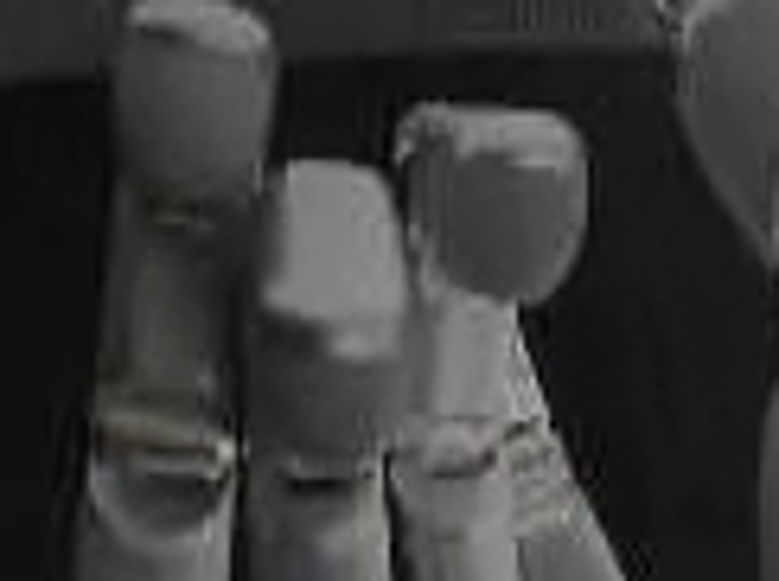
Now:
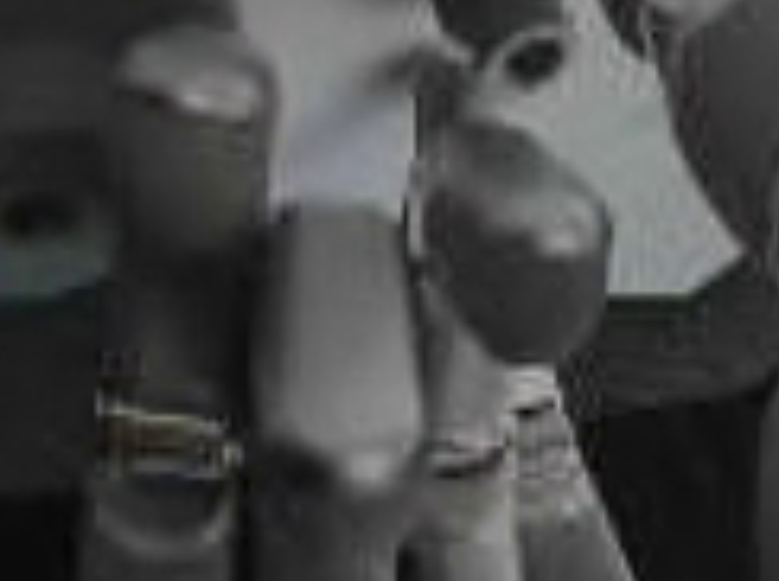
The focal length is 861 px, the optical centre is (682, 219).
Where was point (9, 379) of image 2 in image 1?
out of view
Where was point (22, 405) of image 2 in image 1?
out of view
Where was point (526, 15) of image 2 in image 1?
out of view
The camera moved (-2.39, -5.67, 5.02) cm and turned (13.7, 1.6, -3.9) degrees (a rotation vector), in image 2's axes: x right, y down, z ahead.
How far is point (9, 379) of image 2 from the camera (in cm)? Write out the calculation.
Same point in image 1: out of view, so can't triangulate
Depth by eye ≈ 15.3 cm
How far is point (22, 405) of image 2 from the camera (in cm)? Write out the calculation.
Same point in image 1: out of view, so can't triangulate
Depth by eye ≈ 16.5 cm
